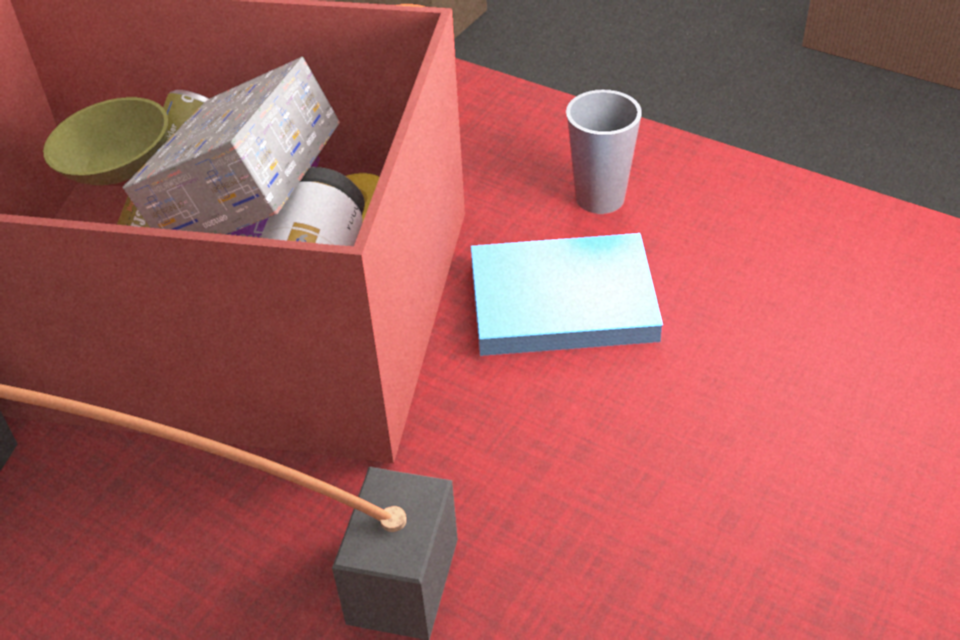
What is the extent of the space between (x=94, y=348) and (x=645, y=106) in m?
1.82

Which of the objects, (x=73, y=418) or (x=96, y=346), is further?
(x=73, y=418)

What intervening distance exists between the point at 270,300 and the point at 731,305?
423 millimetres

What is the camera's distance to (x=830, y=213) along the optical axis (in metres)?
1.09

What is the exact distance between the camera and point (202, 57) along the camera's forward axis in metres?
1.02

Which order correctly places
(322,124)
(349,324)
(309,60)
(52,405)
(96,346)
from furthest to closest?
(309,60) → (322,124) → (96,346) → (349,324) → (52,405)

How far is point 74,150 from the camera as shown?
0.95 meters

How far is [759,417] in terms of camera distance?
91.9cm

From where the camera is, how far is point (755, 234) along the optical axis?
1069mm

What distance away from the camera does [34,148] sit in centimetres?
107.1

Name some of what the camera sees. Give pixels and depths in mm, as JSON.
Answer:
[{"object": "cup", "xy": [602, 150], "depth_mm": 1034}]

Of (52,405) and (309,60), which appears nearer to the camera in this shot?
(52,405)

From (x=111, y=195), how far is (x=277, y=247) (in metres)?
0.46

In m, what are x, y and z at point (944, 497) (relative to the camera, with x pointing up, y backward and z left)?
(-0.132, -0.859, -0.345)

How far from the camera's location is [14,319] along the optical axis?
85.3 cm

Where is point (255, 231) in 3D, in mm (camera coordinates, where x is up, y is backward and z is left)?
(75, -981, 191)

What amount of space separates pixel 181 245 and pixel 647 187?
514 mm

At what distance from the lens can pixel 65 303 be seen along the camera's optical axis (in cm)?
83.0
